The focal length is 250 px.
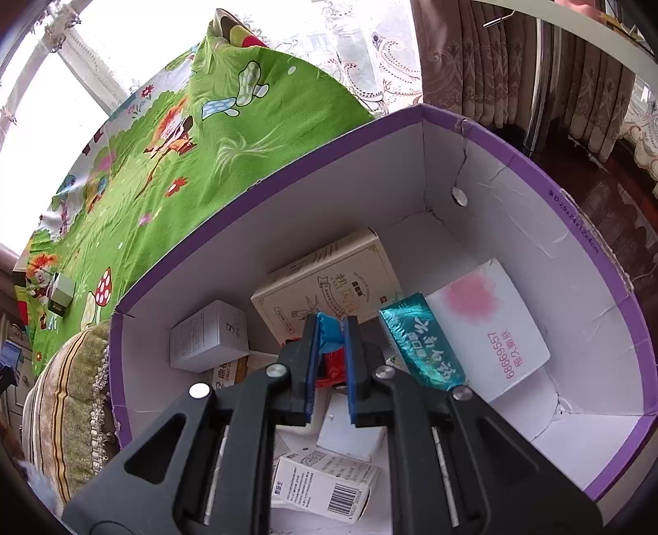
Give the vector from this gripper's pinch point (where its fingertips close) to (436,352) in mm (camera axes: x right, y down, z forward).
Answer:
(59, 20, 3)

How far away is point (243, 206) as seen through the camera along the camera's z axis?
5.98 inches

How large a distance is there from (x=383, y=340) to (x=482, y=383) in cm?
8.5

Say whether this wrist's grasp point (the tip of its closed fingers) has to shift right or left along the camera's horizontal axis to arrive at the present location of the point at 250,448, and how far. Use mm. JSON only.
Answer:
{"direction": "left", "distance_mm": 21}

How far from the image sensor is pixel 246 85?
0.740 feet

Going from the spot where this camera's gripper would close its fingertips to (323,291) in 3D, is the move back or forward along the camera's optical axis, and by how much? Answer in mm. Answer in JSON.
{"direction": "forward", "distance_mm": 36}

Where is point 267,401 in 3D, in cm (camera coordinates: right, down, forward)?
(-1.9, 4.3, 6.5)

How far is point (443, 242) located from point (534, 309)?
0.102 m

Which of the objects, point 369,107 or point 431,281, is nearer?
point 431,281

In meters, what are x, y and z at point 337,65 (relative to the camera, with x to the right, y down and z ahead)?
(0.012, -0.531, 0.563)

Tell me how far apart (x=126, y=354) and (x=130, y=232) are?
14.0cm

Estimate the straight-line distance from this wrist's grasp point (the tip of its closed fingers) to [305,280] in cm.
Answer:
4.6

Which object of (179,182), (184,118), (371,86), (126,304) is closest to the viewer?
(126,304)

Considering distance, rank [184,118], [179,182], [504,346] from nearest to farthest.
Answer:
1. [504,346]
2. [179,182]
3. [184,118]

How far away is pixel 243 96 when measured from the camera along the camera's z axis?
0.234 meters

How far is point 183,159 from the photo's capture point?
0.246 m

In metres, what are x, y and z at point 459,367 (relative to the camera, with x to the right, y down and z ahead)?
(0.073, 0.065, 0.123)

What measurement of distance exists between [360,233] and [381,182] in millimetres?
42

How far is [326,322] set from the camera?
122mm

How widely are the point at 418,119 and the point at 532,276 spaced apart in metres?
0.130

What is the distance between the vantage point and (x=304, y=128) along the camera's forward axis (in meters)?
0.174

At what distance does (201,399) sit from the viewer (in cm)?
6.1

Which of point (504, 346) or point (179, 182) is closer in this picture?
point (504, 346)

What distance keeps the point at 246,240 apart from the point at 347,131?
0.348ft

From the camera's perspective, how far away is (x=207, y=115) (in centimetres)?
21.8

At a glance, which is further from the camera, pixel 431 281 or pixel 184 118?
pixel 184 118

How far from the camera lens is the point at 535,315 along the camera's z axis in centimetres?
13.7
